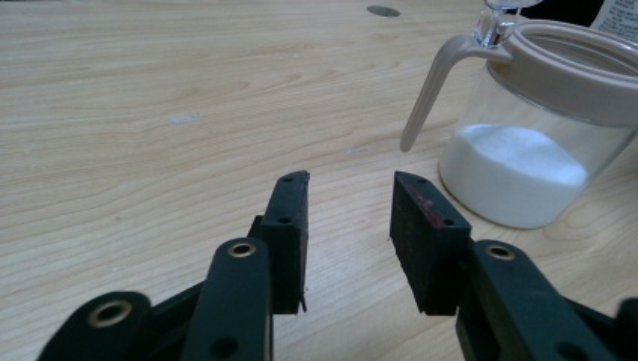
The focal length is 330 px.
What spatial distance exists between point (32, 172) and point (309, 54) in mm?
249

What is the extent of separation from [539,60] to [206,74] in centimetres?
24.4

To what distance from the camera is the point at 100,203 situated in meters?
0.173

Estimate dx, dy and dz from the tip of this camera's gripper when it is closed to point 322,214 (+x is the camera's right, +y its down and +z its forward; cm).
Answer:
(-0.8, 1.1, 7.1)

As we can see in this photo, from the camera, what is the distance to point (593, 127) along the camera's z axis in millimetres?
142

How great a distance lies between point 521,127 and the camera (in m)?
0.158

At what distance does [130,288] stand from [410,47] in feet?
1.208

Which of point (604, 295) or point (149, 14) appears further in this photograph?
point (149, 14)

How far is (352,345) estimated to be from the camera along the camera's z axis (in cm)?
13.5

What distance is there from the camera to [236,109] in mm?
250

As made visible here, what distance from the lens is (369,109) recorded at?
271 millimetres

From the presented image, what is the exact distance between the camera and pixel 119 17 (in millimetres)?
350

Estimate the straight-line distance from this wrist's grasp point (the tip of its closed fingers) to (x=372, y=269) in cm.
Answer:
6.4

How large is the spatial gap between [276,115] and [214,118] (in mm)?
45

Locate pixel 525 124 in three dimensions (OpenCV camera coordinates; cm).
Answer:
(9.9, -2.7, 15.6)

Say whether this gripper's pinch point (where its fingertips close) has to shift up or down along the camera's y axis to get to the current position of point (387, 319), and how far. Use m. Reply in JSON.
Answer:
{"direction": "down", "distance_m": 0.054}

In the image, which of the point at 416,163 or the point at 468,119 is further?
the point at 416,163

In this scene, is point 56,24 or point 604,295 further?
point 56,24

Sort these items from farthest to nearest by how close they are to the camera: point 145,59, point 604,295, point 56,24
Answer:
point 56,24 → point 145,59 → point 604,295

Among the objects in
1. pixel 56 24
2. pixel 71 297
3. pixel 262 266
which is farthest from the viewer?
pixel 56 24

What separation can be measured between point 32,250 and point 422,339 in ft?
0.593

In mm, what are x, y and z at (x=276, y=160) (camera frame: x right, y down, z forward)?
(-28, -14, 214)

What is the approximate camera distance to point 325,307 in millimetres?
146

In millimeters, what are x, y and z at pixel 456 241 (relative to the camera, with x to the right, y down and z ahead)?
(31, 13, 72)

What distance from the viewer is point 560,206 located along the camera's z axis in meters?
0.181

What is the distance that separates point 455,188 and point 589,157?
0.067m

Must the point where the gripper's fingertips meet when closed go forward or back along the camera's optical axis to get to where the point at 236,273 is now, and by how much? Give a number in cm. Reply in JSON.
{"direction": "back", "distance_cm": 5.0}
